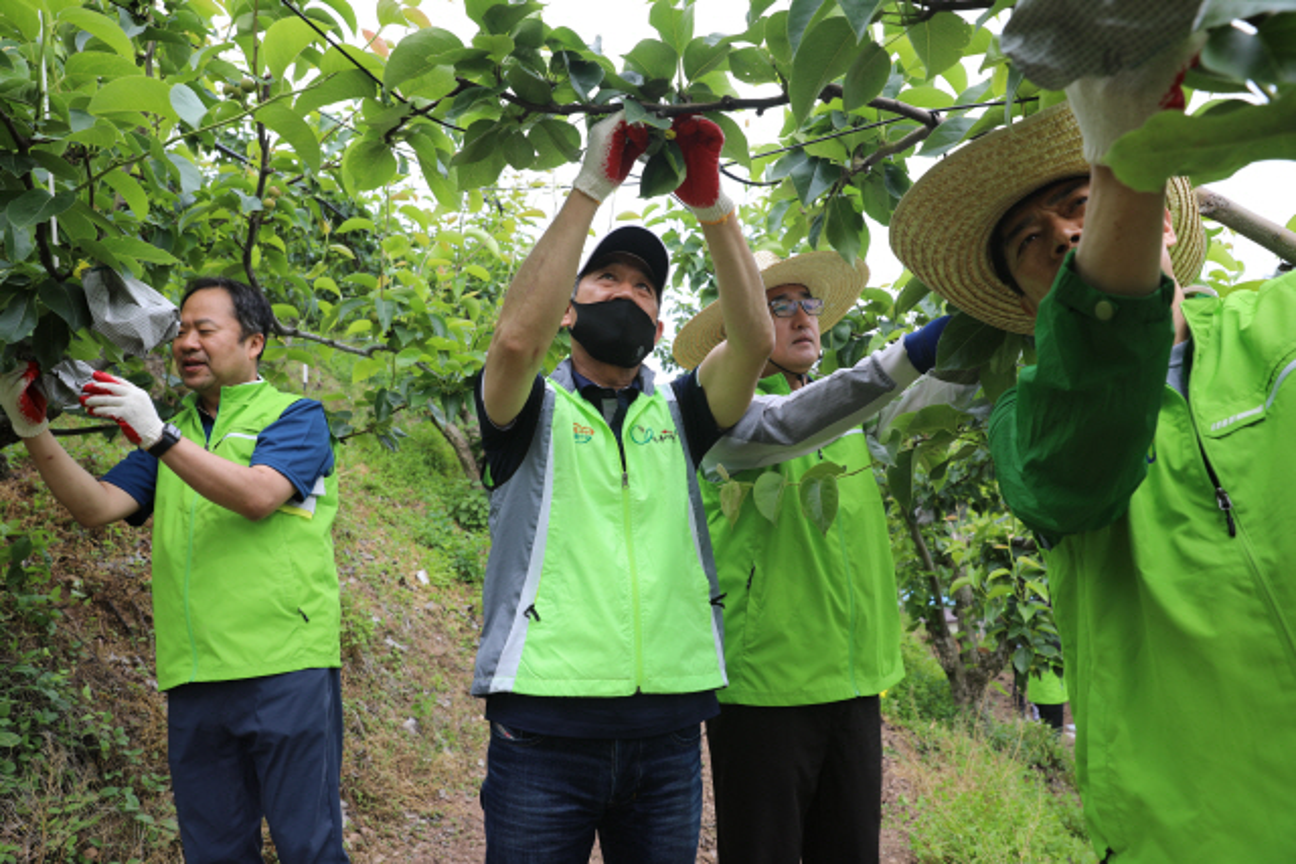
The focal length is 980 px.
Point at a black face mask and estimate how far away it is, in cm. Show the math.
Location: (614, 330)
Edges: (576, 318), (653, 344)
Apparent size = sqrt((653 - 576)^2 + (344 - 318)^2) = 81 px
Real size ≈ 16.0 cm
Depth = focal length * real size / apparent size = 980 * 16.0 / 81 = 193.6 cm
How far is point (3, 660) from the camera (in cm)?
285.0
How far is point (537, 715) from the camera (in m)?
1.64
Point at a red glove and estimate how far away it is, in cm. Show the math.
Location: (701, 168)
Edges: (693, 116), (711, 223)
Apparent size = sqrt((711 - 693)^2 + (223 - 116)^2) = 109 px
Real size ≈ 17.8 cm
Depth = focal length * real size / apparent size = 980 * 17.8 / 109 = 160.0 cm
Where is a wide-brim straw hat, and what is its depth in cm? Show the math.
Location: (989, 193)
Edges: (892, 233), (1191, 185)
Apparent size = sqrt((1191 - 892)^2 + (233 - 185)^2) = 303 px
Real size ≈ 42.9 cm
Depth = focal length * real size / apparent size = 980 * 42.9 / 303 = 138.8 cm
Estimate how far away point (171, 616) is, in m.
2.11
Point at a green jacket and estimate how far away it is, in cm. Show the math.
Location: (602, 559)
Edges: (594, 693), (642, 373)
Apparent size = sqrt((642 - 594)^2 + (693 - 373)^2) = 324 px
Real size ≈ 57.6 cm
Depth = focal length * real size / apparent size = 980 * 57.6 / 324 = 174.2 cm
